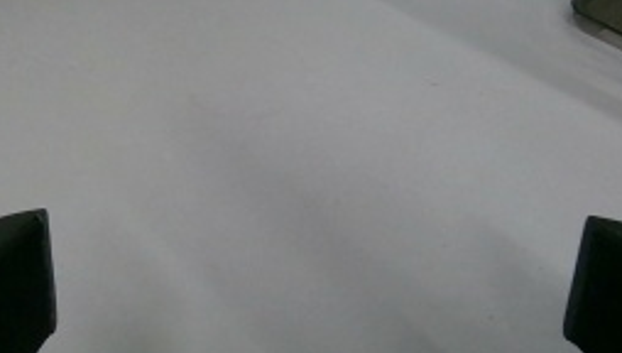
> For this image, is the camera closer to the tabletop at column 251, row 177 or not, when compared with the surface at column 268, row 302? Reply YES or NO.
NO
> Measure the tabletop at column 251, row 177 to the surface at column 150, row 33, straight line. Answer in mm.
76 millimetres
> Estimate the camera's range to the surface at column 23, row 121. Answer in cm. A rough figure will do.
16 centimetres
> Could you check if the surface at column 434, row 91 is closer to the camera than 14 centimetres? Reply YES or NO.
NO
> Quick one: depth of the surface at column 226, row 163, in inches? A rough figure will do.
6 inches
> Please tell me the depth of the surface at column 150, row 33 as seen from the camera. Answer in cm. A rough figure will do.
19 centimetres
